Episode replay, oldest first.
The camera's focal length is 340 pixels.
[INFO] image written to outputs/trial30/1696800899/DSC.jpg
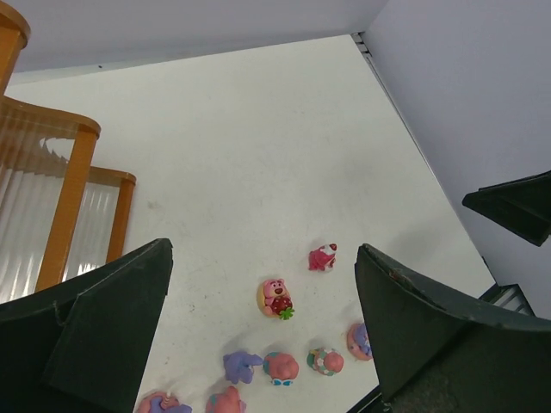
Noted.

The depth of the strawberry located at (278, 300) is five hundred thirty-seven millimetres.
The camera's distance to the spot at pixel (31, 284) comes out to four hundred fifty-five millimetres.
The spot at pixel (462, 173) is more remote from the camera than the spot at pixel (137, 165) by two hundred forty-nine millimetres.
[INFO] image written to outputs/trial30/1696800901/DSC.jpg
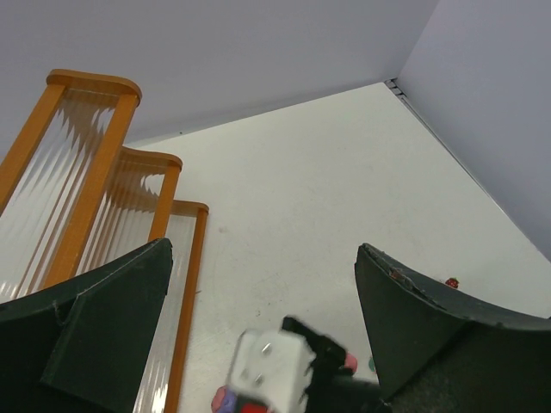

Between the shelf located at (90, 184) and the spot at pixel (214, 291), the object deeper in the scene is the spot at pixel (214, 291).
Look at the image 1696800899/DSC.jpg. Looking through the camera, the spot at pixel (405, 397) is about ninety-one millimetres away.
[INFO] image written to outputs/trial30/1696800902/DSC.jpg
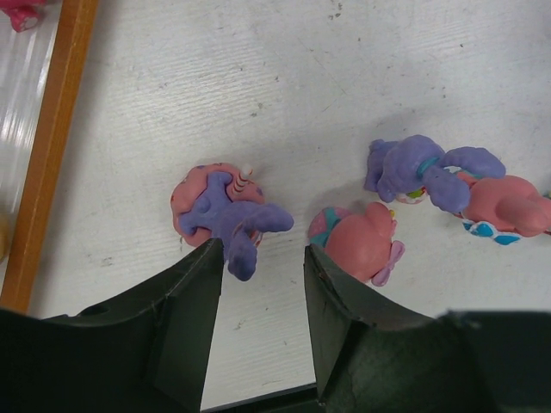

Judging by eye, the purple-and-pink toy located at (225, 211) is one hundred ninety-six millimetres from the camera.
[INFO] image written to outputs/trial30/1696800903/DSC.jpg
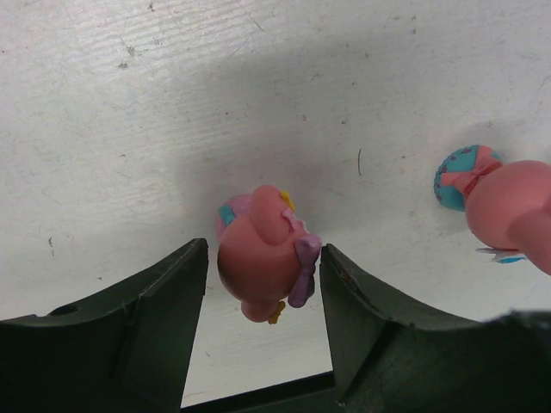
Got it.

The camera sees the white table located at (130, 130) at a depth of one hundred fifty-eight millimetres.
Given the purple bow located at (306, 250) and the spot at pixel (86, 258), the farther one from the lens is the spot at pixel (86, 258).
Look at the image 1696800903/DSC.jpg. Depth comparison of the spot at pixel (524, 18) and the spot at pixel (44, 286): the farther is the spot at pixel (44, 286).
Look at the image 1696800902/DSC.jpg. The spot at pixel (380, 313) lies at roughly seventy-four millimetres from the camera.
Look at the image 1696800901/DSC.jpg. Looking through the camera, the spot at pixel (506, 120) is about seven hundred eighty-six millimetres away.
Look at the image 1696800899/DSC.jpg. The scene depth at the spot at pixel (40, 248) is four hundred seventy-two millimetres.
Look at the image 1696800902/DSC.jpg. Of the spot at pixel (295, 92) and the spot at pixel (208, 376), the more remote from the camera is the spot at pixel (208, 376).
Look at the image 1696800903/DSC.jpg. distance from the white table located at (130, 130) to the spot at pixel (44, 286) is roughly one hundred two millimetres
